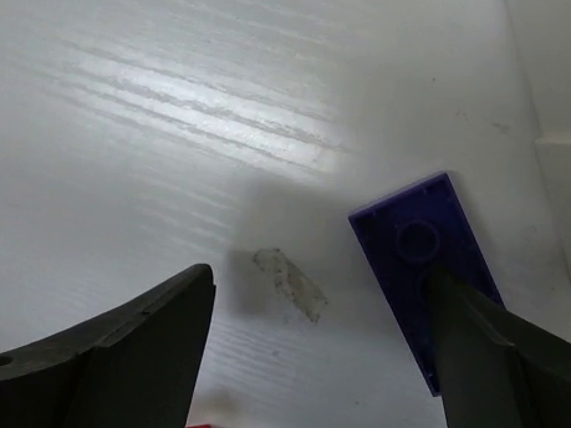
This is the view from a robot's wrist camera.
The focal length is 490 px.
- Does the camera see the spot at pixel <90, 368> from a shorter distance than the spot at pixel <137, 9>? Reply YES or NO.
- YES
- Nearer to camera: the spot at pixel <39, 219>, or the spot at pixel <404, 103>?
- The spot at pixel <404, 103> is in front.
- distance from camera to the spot at pixel <381, 366>?
- Depth: 0.161 metres.
